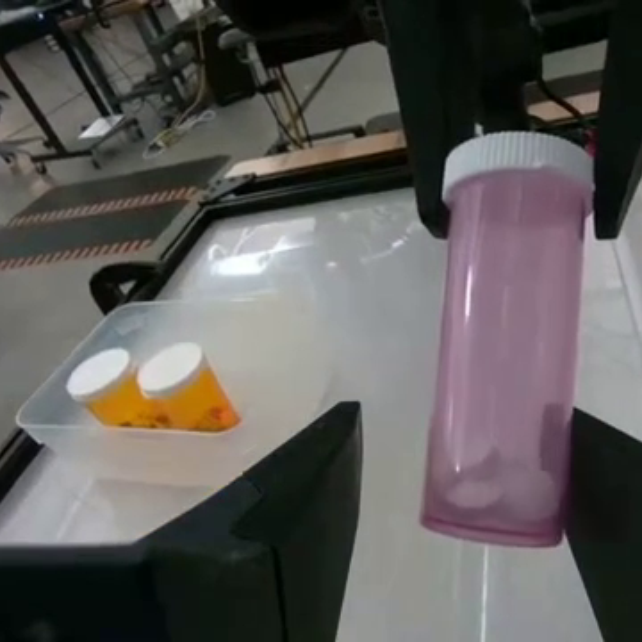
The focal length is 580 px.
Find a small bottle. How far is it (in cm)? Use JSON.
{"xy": [179, 384], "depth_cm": 36.9}
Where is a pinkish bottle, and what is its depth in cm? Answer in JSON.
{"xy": [519, 172], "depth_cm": 9.7}
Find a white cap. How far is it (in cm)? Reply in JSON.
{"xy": [104, 371], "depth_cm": 39.9}
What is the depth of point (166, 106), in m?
4.196
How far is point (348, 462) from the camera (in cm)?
8.8
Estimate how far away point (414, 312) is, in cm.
47.7
